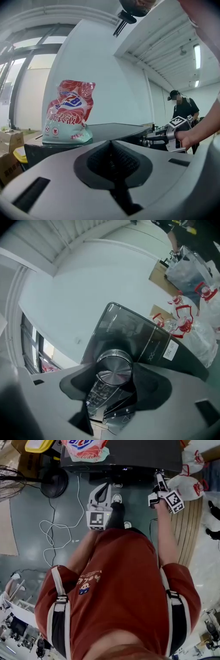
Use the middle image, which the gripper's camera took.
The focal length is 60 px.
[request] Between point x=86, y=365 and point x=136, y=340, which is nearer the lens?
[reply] point x=86, y=365
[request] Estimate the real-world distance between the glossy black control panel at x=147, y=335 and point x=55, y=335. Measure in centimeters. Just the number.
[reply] 140.7
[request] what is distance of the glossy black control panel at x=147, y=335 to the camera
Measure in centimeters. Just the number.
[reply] 10.5
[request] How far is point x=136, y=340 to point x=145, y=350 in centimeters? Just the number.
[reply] 2.7
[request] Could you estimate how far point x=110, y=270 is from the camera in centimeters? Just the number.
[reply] 82.9
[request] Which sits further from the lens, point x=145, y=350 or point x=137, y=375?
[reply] point x=145, y=350
